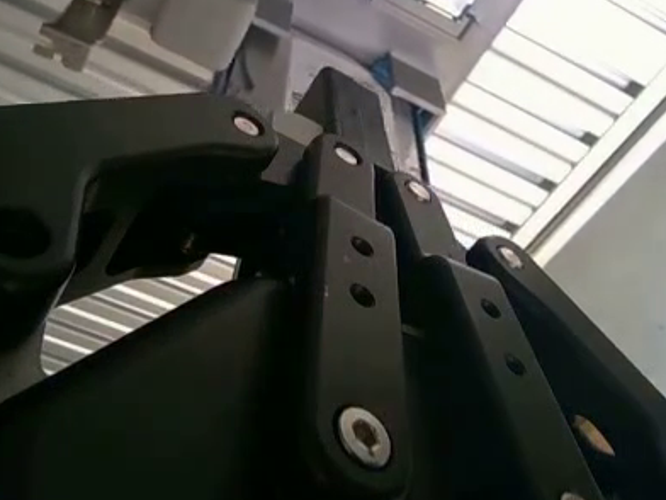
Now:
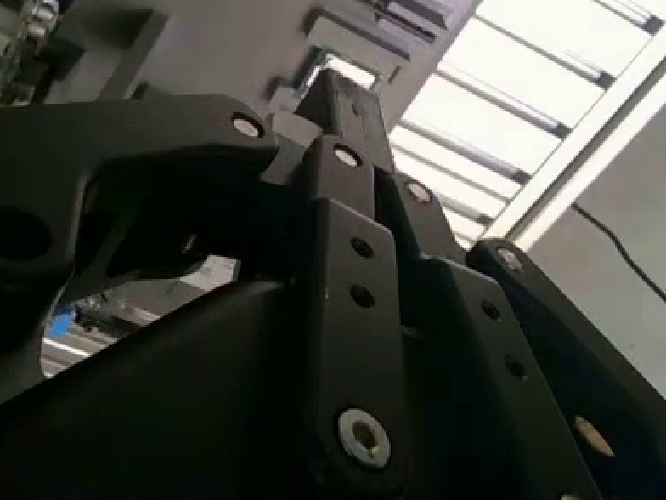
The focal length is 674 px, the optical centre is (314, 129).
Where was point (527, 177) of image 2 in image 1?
[640, 88]
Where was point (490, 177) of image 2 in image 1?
[598, 89]
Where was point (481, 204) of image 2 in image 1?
[587, 120]
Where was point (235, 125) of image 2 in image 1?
on the gripper
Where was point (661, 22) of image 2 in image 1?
out of view
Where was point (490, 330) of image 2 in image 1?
on the gripper
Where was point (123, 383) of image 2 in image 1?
on the gripper
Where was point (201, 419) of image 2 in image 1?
on the gripper
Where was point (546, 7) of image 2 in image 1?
out of view
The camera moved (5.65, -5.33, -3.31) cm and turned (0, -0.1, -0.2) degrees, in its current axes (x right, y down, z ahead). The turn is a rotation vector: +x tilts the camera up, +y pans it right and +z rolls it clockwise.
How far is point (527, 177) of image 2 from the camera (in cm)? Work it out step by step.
Match in image 1: (640, 88)
Lens distortion: small
Without the rotation = (640, 88) rotated by (0, 0.1, 0.2) degrees = (642, 89)
Shift in x = 642 − 527 = 115 px
Pixels from centre = 642 − 314 = 328 px
Depth = (focal length × move right − pixels from centre × move ahead) / shift = (674 × 5.65 − 328 × (-3.31)) / 115 = (3808.1 − (-1085.68)) / 115 = 4893.78 / 115 = 42.6 cm
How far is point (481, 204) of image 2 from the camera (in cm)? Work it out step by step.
Match in image 1: (587, 120)
Lens distortion: small
Without the rotation = (587, 120) rotated by (0, 0.1, 0.2) degrees = (588, 121)
Shift in x = 588 − 481 = 107 px
Pixels from centre = 588 − 314 = 274 px
Depth = (focal length × move right − pixels from centre × move ahead) / shift = (674 × 5.65 − 274 × (-3.31)) / 107 = (3808.1 − (-906.94)) / 107 = 4715.04 / 107 = 44.1 cm
